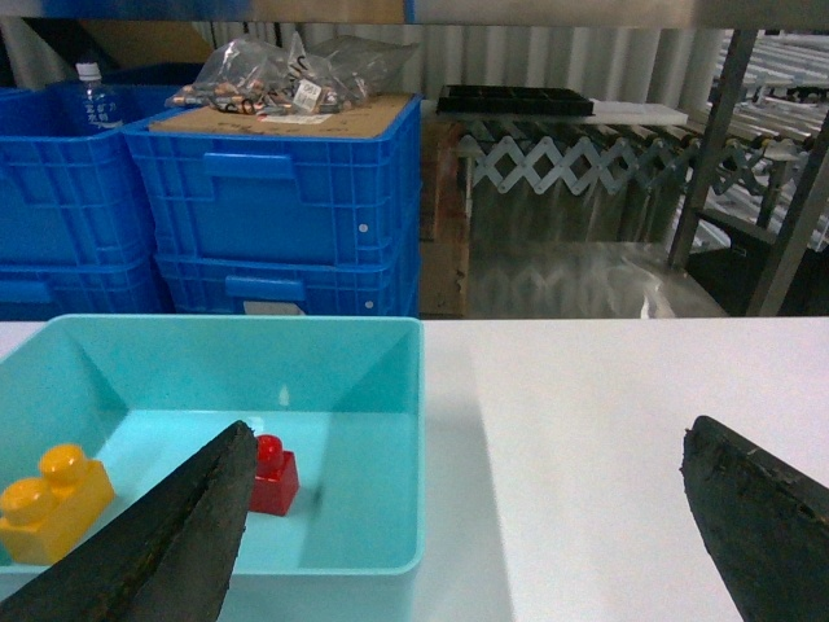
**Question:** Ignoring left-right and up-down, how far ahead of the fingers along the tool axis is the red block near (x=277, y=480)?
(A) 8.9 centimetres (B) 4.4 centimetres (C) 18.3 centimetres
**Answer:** C

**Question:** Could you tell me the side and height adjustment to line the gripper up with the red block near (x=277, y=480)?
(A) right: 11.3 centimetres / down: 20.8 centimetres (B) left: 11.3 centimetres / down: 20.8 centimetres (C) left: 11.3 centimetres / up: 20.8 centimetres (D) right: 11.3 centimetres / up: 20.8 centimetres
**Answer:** B

